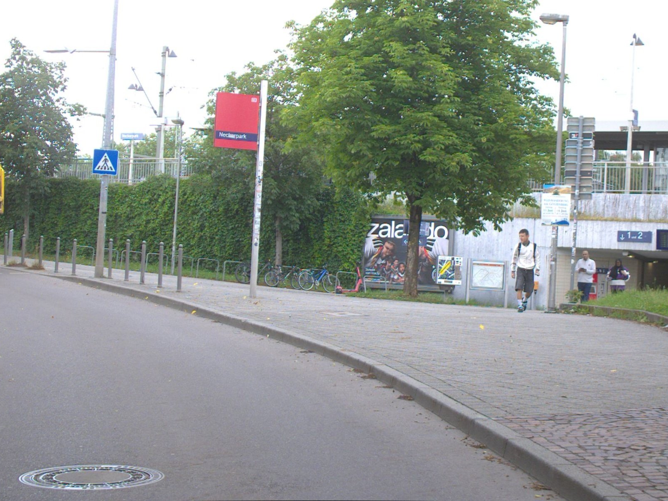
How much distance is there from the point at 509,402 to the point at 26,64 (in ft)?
170

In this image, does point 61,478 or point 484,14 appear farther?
point 484,14

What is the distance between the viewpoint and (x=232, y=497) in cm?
810

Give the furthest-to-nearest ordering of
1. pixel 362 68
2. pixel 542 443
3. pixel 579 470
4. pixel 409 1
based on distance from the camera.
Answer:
pixel 409 1
pixel 362 68
pixel 542 443
pixel 579 470

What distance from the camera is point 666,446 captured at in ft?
31.0

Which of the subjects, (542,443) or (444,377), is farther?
(444,377)

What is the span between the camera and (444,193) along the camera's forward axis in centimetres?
3730

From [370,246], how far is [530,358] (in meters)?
40.5

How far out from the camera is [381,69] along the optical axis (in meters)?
37.3

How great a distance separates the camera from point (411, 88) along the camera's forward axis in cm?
3619

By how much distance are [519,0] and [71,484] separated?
32342mm

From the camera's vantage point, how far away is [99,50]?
3429cm

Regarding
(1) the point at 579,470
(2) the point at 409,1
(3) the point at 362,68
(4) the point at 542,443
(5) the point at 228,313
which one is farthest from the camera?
(2) the point at 409,1

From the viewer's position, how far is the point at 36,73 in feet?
198

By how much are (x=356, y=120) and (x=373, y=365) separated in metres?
21.6

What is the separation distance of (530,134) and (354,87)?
485cm

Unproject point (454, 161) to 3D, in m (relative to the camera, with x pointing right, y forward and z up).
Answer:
(3.09, 36.64, 2.27)

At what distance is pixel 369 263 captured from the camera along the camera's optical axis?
5609 cm

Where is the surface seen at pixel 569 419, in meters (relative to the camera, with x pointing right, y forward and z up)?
(1.76, 10.71, -1.25)

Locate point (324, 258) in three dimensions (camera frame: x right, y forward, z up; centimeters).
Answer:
(-38, 5669, -32)

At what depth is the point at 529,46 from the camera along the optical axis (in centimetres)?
3972

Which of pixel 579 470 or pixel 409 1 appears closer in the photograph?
pixel 579 470

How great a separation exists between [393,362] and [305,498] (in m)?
6.80
